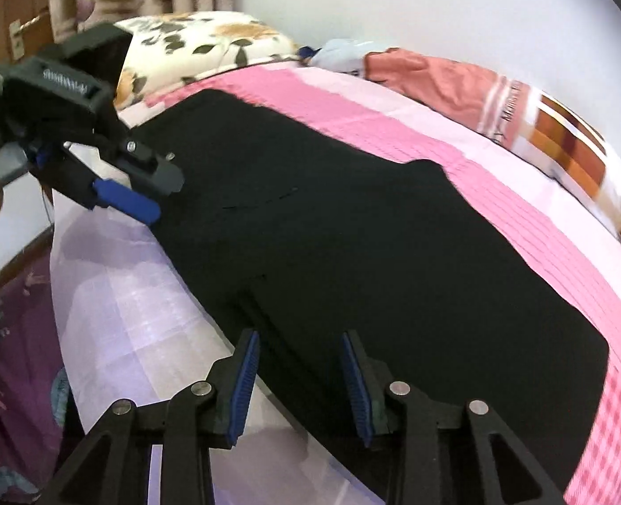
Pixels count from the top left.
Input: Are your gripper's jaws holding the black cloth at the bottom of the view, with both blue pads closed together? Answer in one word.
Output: No
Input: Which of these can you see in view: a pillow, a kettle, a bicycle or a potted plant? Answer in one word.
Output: Pillow
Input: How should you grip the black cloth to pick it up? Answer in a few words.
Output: Gently pinch a fabric edge
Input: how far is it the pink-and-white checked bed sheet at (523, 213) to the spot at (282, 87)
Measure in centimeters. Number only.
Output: 46.4
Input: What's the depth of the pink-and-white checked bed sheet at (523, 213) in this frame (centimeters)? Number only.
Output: 26.1
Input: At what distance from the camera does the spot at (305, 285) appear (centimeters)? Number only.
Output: 16.2
